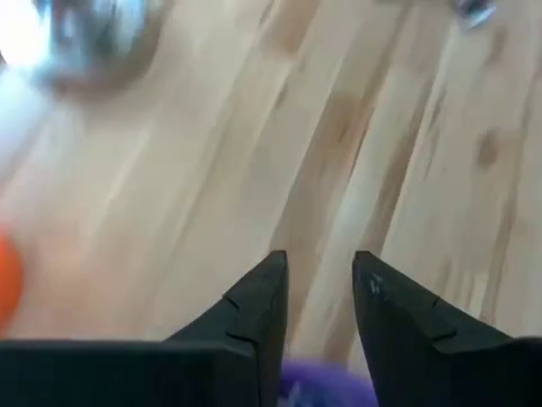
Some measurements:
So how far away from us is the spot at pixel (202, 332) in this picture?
Approx. 0.061m.
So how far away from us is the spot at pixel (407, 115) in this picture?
Approx. 0.332m.
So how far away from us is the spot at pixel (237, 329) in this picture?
Approx. 0.062m.
